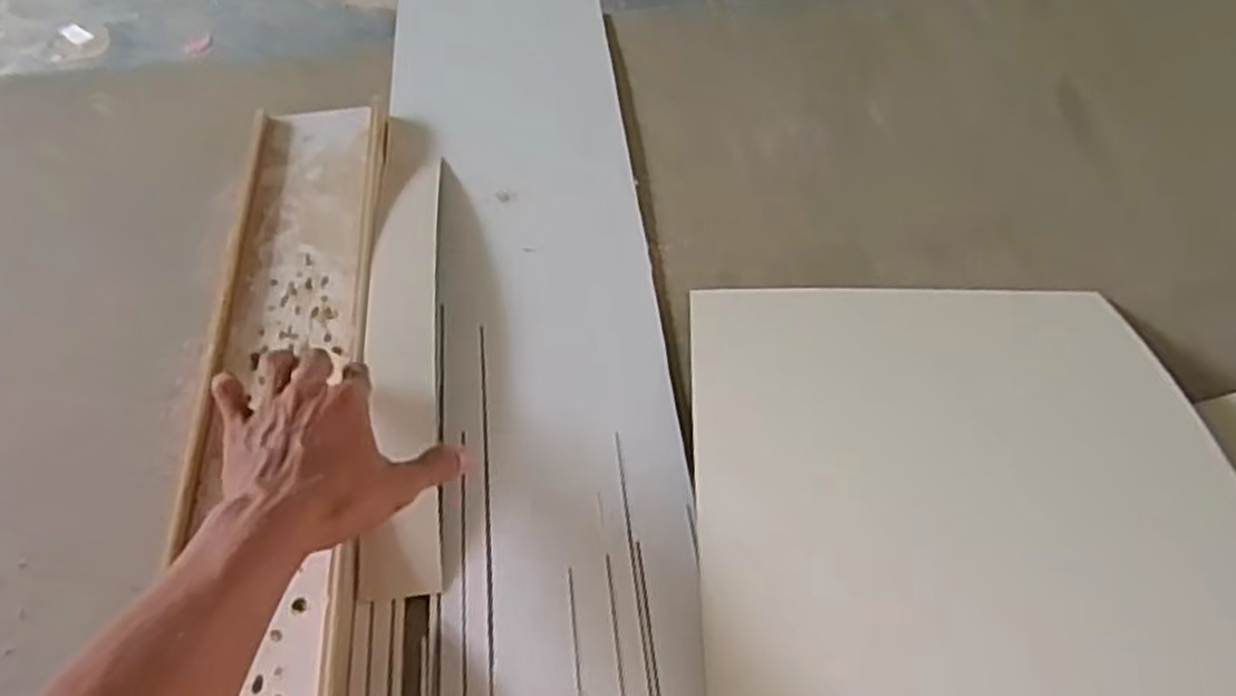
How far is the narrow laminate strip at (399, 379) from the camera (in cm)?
64.1
